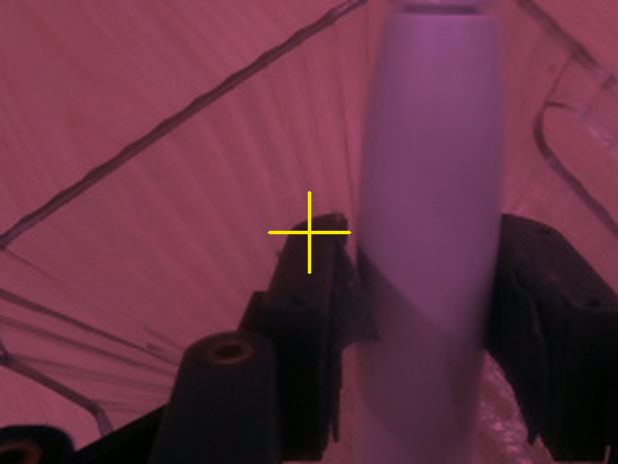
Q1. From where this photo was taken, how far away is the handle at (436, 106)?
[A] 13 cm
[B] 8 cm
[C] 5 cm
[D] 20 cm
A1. B

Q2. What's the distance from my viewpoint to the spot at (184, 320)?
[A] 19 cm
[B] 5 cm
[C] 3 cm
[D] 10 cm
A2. A

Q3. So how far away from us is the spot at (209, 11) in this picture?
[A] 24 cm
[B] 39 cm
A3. A

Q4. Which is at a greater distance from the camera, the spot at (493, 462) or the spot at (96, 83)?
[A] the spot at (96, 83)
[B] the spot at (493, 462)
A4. A

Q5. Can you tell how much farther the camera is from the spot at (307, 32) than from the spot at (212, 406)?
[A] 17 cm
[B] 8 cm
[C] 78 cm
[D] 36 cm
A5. A

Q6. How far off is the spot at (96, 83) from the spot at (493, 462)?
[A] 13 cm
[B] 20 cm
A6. B

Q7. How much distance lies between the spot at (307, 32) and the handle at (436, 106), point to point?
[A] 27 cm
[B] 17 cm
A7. B

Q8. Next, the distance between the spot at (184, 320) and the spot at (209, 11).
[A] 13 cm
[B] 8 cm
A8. A

